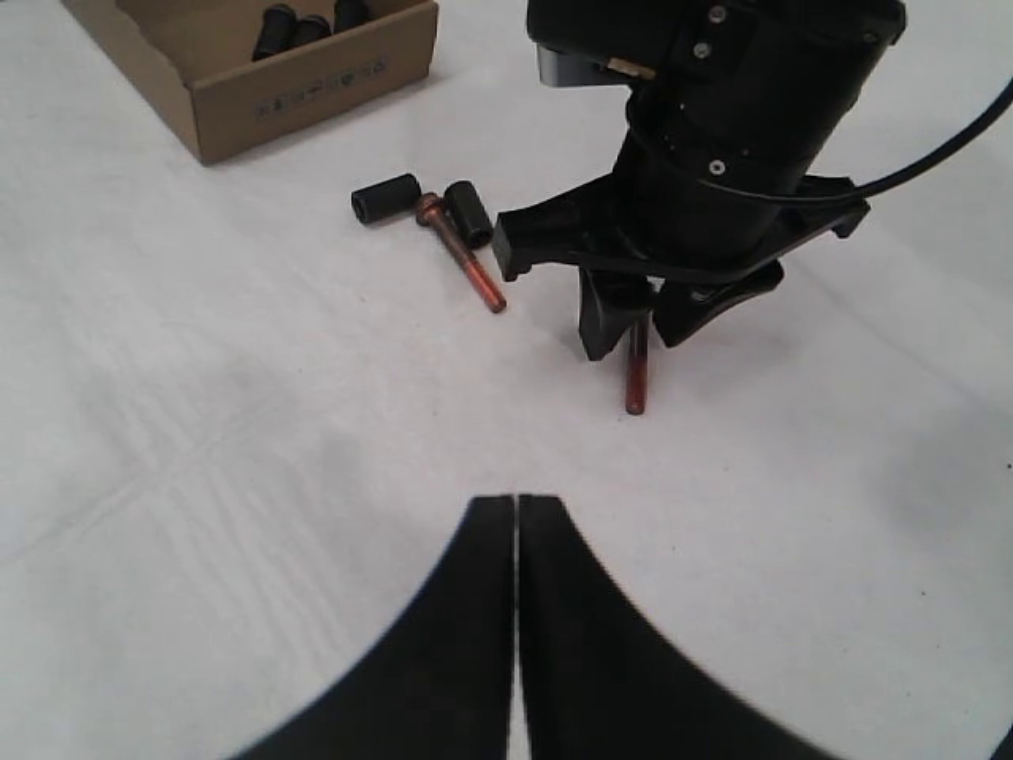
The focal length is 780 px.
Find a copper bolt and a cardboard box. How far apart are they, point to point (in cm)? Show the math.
Copper bolt: pixel (431, 212), depth ≈ 40.5 cm
Cardboard box: pixel (184, 51), depth ≈ 43.6 cm
Gap across the image ≈ 16.8 cm
Depth gap = 43.6 - 40.5 = 3.1 cm
Distance = sqrt(gap across the image^2 + depth gap^2) = sqrt(16.8^2 + 3.1^2) = 17.1 cm
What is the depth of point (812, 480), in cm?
38.8
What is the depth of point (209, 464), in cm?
33.2
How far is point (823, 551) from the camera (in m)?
0.370
